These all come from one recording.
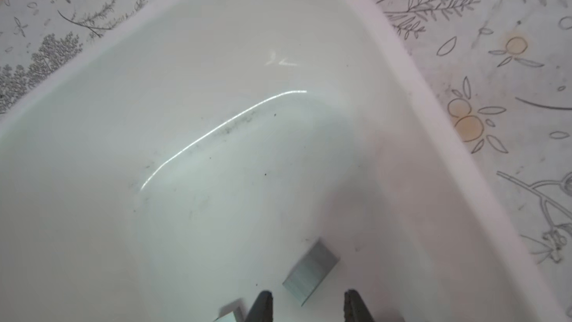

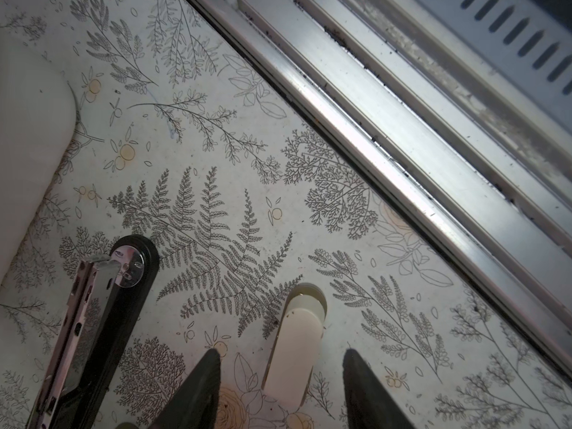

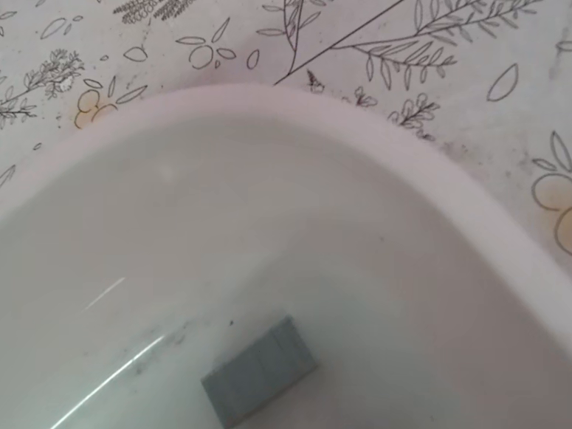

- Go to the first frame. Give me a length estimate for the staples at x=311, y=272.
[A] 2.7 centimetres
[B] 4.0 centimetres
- A
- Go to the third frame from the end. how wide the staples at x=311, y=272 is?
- 1.4 centimetres
